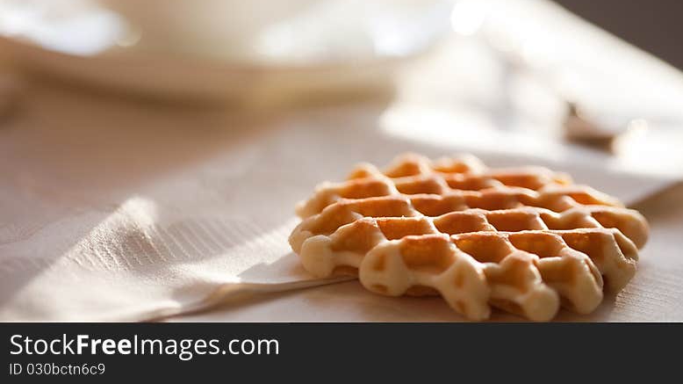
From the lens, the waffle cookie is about 29.9 cm away.
